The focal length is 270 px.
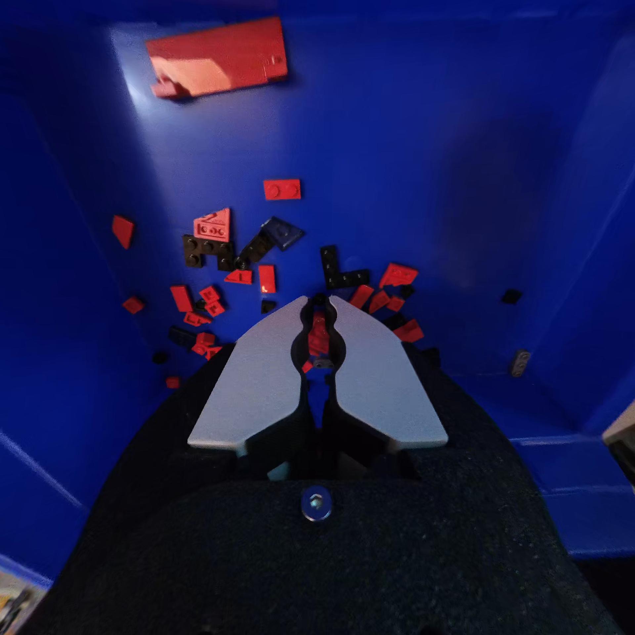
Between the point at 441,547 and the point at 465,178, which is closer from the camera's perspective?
the point at 441,547

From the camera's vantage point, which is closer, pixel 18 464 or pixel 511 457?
pixel 511 457

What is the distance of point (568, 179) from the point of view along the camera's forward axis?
0.411ft

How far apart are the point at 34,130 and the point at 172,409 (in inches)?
5.08

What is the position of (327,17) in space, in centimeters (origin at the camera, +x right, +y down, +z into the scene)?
(0.4, -10.5, 9.3)

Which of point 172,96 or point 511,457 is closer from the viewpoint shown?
point 511,457

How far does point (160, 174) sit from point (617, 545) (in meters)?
0.27

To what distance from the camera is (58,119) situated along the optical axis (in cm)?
10.6

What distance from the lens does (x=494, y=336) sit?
0.18 meters

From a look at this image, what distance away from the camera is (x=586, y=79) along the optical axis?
0.345 ft

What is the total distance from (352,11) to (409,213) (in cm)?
7.5

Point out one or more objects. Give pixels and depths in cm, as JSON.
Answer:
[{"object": "blue bin", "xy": [429, 154], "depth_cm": 11.8}, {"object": "black L-shaped plate", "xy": [332, 279], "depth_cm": 14.5}, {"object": "large red panel", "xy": [220, 62], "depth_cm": 9.7}]

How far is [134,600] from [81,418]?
0.408 ft

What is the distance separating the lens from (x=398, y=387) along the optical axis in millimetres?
78

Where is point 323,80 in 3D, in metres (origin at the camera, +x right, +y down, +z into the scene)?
(0.002, -0.092, 0.103)

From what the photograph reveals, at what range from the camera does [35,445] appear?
0.357 ft

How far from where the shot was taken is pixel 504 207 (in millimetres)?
131

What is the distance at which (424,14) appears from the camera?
93 millimetres
